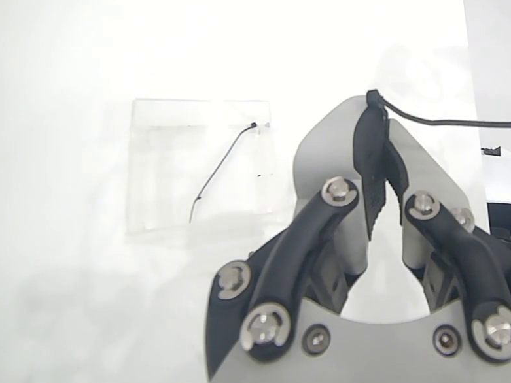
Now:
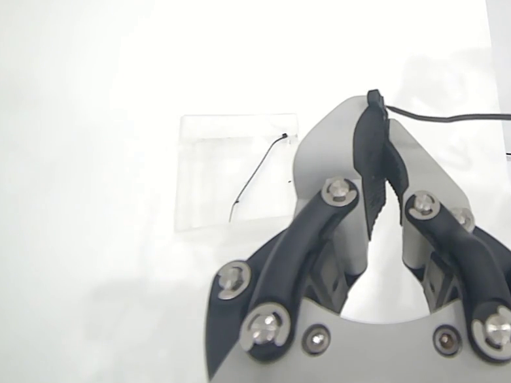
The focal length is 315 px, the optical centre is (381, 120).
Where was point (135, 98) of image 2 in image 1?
[77, 77]
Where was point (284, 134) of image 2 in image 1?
[253, 124]
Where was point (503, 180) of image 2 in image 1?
[479, 176]
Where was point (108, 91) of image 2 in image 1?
[45, 68]
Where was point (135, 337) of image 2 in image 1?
[80, 353]
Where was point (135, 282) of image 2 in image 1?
[78, 291]
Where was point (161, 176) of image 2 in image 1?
[108, 169]
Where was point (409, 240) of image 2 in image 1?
on the gripper
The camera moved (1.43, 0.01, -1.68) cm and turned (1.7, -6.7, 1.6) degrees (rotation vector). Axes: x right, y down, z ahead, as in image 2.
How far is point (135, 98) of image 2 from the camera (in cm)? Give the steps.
In image 1: (77, 77)
Lens distortion: too large to triangulate
Depth by eye ≈ 27.6 cm
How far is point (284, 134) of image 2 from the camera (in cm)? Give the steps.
In image 1: (253, 124)
Lens distortion: small
Corrected for the turn = (253, 124) rotated by (-1.7, 6.7, -1.6) degrees = (294, 136)
Disparity in x = 294 − 284 = 10 px
Pixels from centre = 294 − 381 = -87 px
Depth = (focal length × move right − pixels from centre × move ahead) ÷ disparity = (315 × 1.43 − (-87) × (-1.68)) ÷ 10 = (450.45 − 146.16) ÷ 10 = 304.29 ÷ 10 = 30.4 cm
